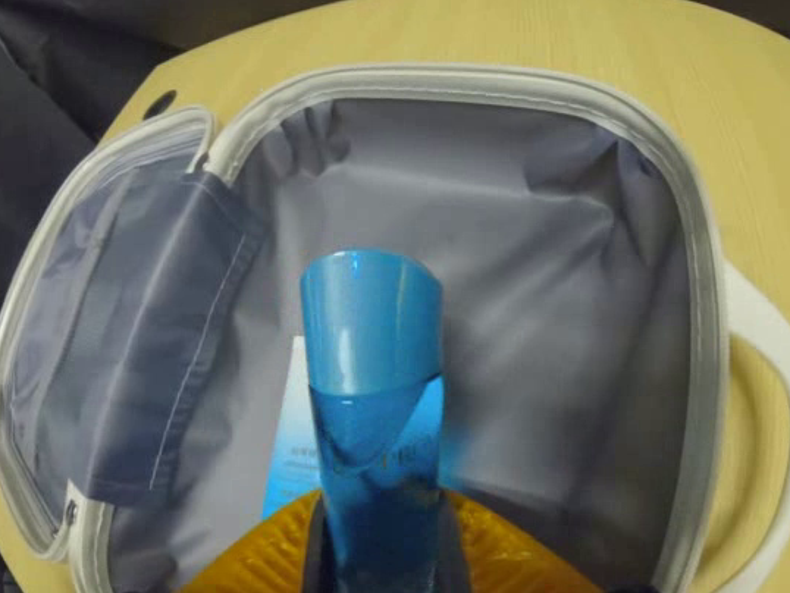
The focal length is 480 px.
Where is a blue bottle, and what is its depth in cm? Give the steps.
Location: (370, 288)
Edges: (318, 448), (437, 446)
Apparent span = sqrt((437 - 318)^2 + (448 - 446)^2) = 119 px
True span ≈ 3.2 cm
Depth = focal length * true span / apparent span = 480 * 3.2 / 119 = 12.9 cm
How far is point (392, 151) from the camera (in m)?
0.24
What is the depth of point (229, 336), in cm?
23.9
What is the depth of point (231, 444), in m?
0.23
